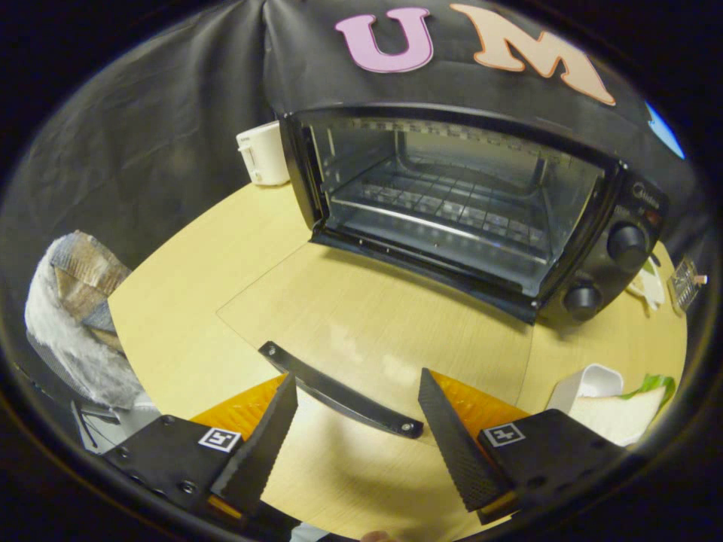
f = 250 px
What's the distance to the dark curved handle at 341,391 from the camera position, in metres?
0.166 m
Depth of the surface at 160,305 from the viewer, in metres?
0.283 m
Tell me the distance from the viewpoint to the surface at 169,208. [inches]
23.4 in
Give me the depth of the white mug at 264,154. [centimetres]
42.6 cm
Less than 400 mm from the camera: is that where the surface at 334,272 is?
yep
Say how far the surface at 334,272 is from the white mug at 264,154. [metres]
0.351 m
